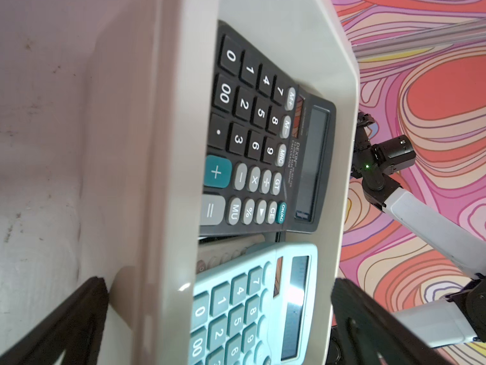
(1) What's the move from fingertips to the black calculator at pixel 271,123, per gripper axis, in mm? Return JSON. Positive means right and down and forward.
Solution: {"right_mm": 29, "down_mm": -45, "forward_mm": 91}
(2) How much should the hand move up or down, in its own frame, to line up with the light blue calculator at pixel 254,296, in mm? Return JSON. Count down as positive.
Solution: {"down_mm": 71}
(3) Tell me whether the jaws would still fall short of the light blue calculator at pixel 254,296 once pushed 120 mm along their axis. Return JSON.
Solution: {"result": false}
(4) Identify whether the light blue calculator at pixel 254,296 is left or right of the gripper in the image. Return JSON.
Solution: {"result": "right"}
